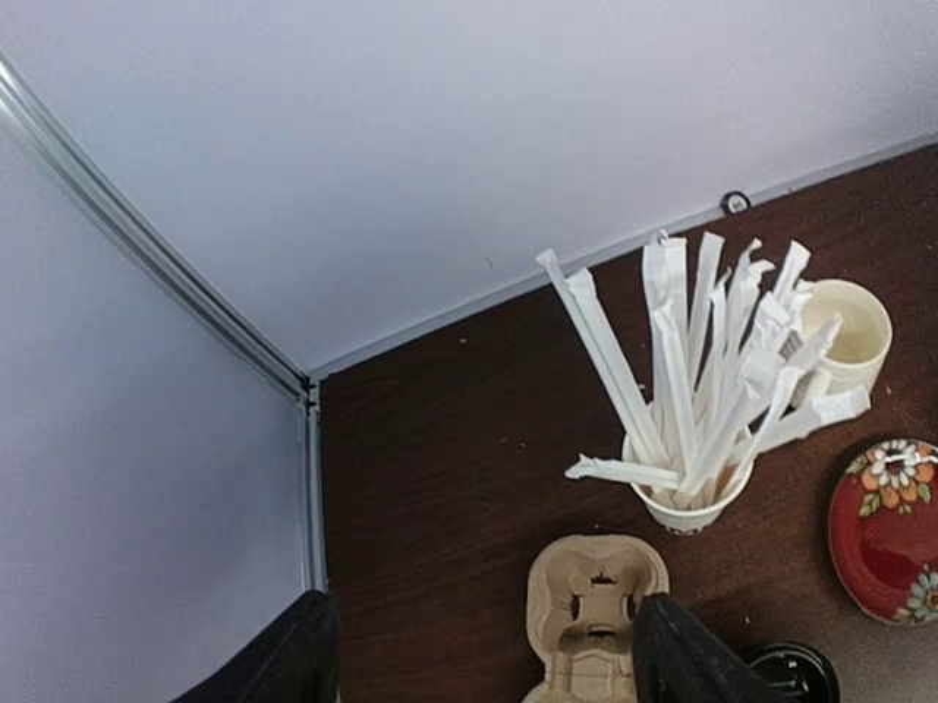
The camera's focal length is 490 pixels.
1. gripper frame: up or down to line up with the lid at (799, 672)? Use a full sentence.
For pointing at the lid at (799, 672), the required vertical shift in gripper coordinates is down.
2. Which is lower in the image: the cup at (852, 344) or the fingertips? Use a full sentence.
In the image, the fingertips appear lower than the cup at (852, 344).
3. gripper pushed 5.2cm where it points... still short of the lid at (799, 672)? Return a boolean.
True
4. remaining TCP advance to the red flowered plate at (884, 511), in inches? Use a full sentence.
The axial distance from the jaws to the red flowered plate at (884, 511) is 7in.
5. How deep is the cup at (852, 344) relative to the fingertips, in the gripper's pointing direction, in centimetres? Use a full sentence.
The cup at (852, 344) lies ahead of the gripper tips, along the gripper axis, by 28cm.
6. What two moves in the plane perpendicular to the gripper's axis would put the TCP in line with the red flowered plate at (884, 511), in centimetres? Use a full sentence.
To line the gripper up with the red flowered plate at (884, 511) in its own frame, it should move 33cm to the right and 15cm down.
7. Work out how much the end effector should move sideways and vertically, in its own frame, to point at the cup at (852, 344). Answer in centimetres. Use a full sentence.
The in-plane displacement from the gripper axis to the cup at (852, 344) amounts to 33cm to the right and 4cm down.
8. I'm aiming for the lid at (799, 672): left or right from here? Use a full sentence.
With respect to the fingers, the lid at (799, 672) is located on the right.
